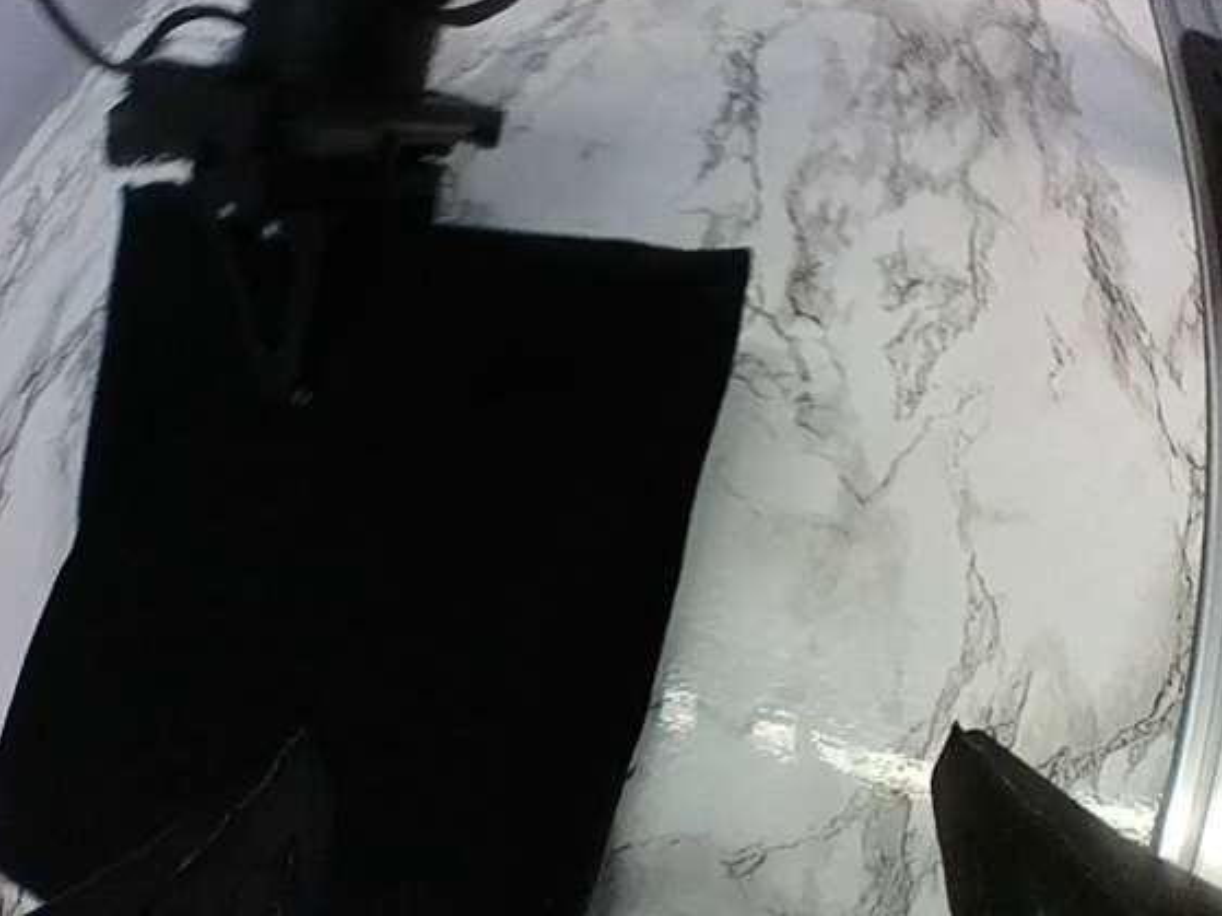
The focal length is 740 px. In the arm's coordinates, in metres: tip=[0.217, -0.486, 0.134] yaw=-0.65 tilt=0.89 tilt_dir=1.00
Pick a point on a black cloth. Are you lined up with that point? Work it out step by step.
Black cloth: at (423, 565)
Going straight down, the gripper lands at: (673, 763)
Error right in the picture ≈ -0.079 m
Error up in the picture ≈ 0.061 m
Picture right, in the arm's axes = (cos(yaw), sin(yaw)) = (cos(-0.65), sin(-0.65)) = (0.796, -0.605)
Picture up, in the arm's axes = (-sin(yaw), cos(yaw)) = (0.605, 0.796)
Move = error right * picture right + error up * picture up = -0.079 * (0.796, -0.605) + 0.061 * (0.605, 0.796) = (-0.026, 0.096) m
Goal = tip + move = (0.217, -0.486) + (-0.026, 0.096) = (0.191, -0.390) m
Distance to move = sqrt((-0.026)^2 + 0.096^2) = 0.099 m
Lined up (within 0.02 m)? 0.099 >= 0.02, so no
